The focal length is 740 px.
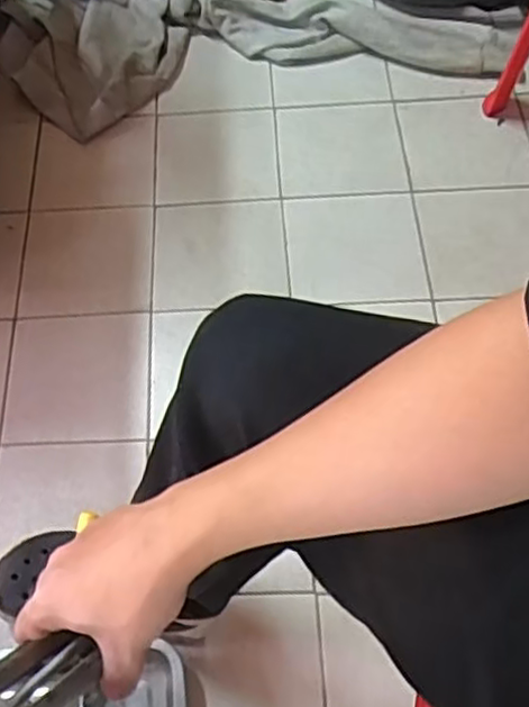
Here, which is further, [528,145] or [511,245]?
[528,145]

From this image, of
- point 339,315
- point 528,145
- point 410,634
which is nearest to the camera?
point 410,634

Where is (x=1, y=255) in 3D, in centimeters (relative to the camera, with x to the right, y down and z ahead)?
(-41.3, -15.4, 113.3)

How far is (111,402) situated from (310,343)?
61.5 centimetres

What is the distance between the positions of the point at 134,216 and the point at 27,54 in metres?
0.461

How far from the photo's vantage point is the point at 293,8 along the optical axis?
139.3 centimetres

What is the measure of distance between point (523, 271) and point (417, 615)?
835 millimetres

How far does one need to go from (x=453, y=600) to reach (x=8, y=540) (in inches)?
26.72

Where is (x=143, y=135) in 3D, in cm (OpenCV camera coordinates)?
(-21.2, -37.9, 127.8)

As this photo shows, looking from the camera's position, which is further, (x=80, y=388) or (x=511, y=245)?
(x=511, y=245)

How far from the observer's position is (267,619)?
0.850 m

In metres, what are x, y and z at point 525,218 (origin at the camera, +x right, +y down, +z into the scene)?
(0.396, -0.206, 1.174)

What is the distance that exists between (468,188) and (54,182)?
66.8 cm

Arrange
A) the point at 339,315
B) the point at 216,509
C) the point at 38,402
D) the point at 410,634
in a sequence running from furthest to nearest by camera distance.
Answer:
1. the point at 38,402
2. the point at 339,315
3. the point at 410,634
4. the point at 216,509

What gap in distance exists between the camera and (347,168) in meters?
1.219

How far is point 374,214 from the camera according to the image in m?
1.191

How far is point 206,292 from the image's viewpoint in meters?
1.096

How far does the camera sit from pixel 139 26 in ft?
4.504

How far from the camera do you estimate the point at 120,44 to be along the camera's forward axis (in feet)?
4.530

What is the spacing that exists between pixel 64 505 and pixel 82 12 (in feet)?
3.154

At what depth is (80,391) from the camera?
101.6 cm

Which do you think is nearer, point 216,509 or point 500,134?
point 216,509

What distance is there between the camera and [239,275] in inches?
43.89
